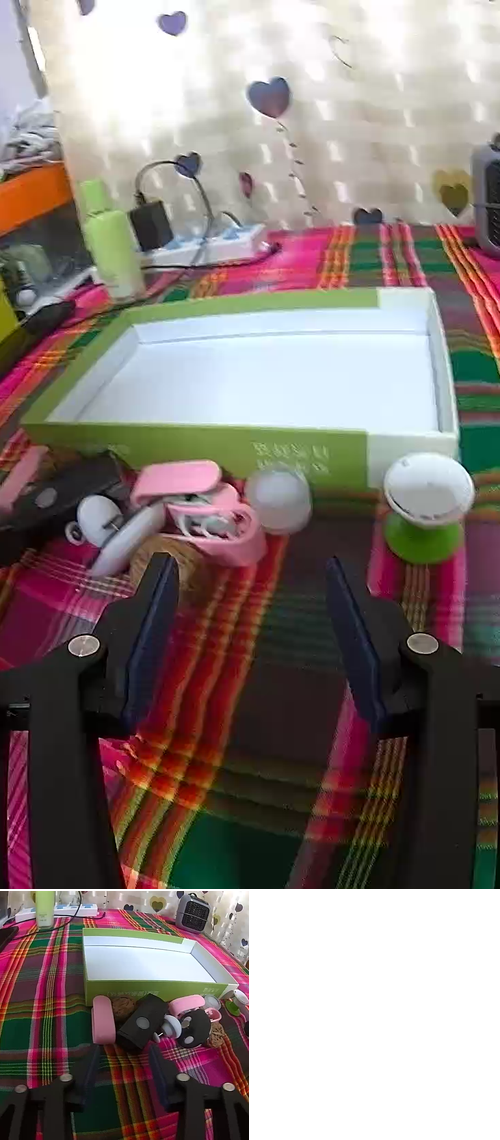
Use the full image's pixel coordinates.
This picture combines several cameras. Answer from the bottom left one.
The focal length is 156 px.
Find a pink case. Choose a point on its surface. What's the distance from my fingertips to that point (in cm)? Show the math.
Where the fingertips would meet: at (123, 1048), depth ≈ 13.1 cm
Pink case: at (103, 1022), depth ≈ 13.4 cm
Ahead = object depth − fingertip depth = 13.4 − 13.1 = 0.3 cm
Right of the fingertips ≈ -1.8 cm
Down from the fingertips ≈ -2.2 cm
Distance = √(ahead² + right² + down²) = √(0.3² + (-1.8)² + (-2.2)²) = 2.9 cm
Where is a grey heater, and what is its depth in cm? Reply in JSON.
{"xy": [193, 912], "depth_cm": 40.8}
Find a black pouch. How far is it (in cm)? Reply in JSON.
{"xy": [144, 1024], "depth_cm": 14.0}
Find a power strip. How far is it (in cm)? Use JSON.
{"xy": [58, 911], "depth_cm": 35.1}
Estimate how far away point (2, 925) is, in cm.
32.4
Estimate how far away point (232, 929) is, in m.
0.711
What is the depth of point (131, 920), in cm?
41.8
